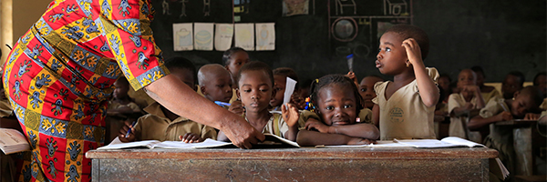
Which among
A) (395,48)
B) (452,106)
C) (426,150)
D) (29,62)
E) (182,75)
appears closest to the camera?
(426,150)

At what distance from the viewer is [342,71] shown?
7.01m

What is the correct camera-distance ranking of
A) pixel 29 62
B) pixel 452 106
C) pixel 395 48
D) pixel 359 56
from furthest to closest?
pixel 359 56 > pixel 452 106 > pixel 395 48 > pixel 29 62

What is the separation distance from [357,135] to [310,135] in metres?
0.21

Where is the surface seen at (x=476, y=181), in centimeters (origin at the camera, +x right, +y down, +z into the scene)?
(56, 25, 122)

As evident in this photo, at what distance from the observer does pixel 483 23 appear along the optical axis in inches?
286

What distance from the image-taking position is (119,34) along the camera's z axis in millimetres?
1477

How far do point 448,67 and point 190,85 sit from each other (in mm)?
5478

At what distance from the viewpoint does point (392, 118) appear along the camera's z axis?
2.21m

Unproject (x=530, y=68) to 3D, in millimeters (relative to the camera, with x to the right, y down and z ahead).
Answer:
(4232, -368, 7305)

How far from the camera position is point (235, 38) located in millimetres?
7082

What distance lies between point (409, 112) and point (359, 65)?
16.2 feet

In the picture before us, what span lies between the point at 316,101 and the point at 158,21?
541 centimetres

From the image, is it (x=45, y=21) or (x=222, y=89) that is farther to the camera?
(x=222, y=89)

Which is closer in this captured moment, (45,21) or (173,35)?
(45,21)

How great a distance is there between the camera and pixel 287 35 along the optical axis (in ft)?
23.2

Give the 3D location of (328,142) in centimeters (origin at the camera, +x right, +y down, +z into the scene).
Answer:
(20, 19, 162)

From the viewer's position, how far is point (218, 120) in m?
1.40

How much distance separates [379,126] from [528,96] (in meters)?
3.72

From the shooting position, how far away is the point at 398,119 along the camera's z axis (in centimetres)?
220

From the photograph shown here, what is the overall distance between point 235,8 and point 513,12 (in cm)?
455

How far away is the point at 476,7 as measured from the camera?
23.8ft

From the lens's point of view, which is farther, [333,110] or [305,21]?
[305,21]
